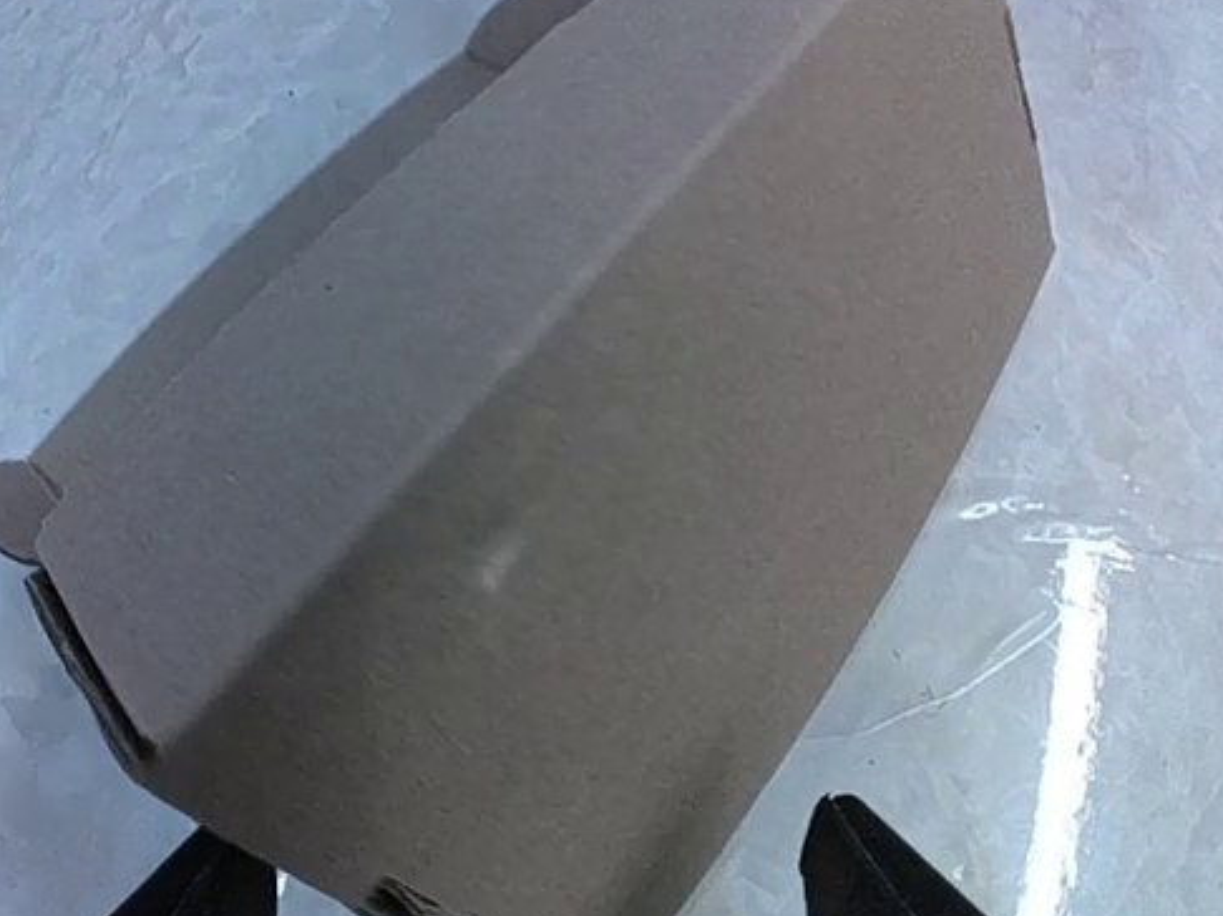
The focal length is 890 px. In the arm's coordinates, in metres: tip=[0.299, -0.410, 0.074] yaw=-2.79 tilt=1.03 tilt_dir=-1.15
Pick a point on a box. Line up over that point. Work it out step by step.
Box: pixel (474, 534)
Spot straight below the gripper: (578, 874)
Error right in the picture: about -0.001 m
Error up in the picture: about 0.027 m
Picture right, in the arm's axes = (cos(yaw), sin(yaw)) = (cos(-2.79), sin(-2.79)) = (-0.939, -0.344)
Picture up, in the arm's axes = (-sin(yaw), cos(yaw)) = (0.344, -0.939)
Move = error right * picture right + error up * picture up = -0.001 * (-0.939, -0.344) + 0.027 * (0.344, -0.939) = (0.010, -0.025) m
New position = tip + move = (0.299, -0.410) + (0.010, -0.025) = (0.309, -0.435) m
Length of the move = sqrt(0.010^2 + (-0.025)^2) = 0.027 m
Lined up already (within 0.02 m)? 0.027 >= 0.02, so no
